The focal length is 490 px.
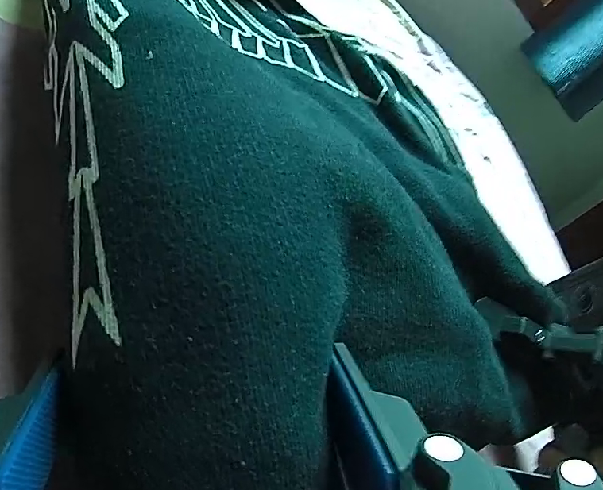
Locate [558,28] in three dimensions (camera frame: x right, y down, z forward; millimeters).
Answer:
(664, -510, 1002)

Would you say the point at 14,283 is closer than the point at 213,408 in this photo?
No

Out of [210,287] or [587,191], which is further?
[587,191]

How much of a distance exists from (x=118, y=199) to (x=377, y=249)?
0.076m

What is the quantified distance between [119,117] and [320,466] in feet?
0.289

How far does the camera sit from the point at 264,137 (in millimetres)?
116

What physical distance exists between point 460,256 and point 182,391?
128 mm

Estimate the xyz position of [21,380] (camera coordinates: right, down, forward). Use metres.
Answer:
(-0.074, 0.038, 0.112)

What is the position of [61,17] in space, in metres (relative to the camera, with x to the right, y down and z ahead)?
(-0.075, -0.075, 0.132)

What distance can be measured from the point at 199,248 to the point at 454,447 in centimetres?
6.1

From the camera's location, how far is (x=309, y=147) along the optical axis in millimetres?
129

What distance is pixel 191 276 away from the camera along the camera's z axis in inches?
3.58

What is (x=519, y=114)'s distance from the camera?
1.262 meters

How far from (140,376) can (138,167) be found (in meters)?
0.044

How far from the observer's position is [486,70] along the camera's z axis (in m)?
1.095

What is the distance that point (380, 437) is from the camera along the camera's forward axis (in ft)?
0.277

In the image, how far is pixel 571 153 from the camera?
148.7cm

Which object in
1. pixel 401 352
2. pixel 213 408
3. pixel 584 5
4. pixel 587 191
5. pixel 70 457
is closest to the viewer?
pixel 213 408

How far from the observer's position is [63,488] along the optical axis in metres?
0.106

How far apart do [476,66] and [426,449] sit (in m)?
1.175

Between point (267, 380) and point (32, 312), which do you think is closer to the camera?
point (267, 380)

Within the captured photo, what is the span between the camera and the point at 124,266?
9.1 cm

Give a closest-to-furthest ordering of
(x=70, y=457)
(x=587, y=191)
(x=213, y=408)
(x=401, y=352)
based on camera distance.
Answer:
1. (x=213, y=408)
2. (x=70, y=457)
3. (x=401, y=352)
4. (x=587, y=191)
